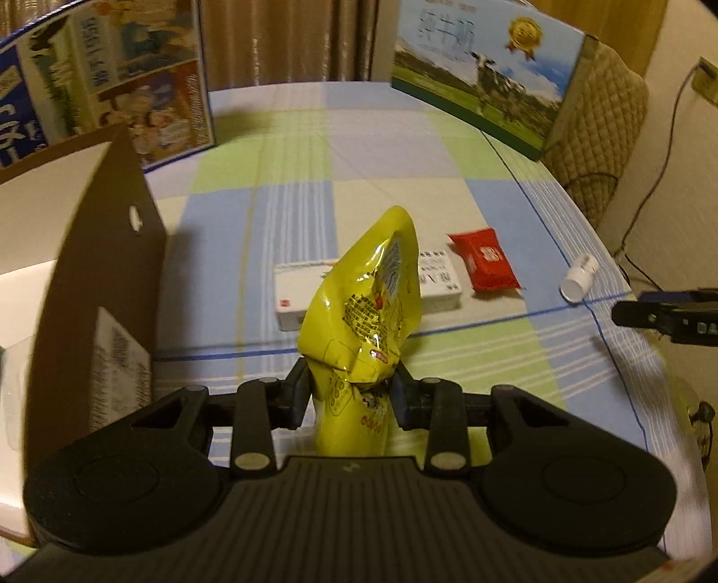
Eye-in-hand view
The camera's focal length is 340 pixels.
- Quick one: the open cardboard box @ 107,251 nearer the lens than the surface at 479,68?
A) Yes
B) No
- A)
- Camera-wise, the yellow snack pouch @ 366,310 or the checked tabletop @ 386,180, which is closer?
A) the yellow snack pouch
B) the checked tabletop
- A)
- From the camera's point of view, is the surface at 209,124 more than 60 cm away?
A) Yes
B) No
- B)
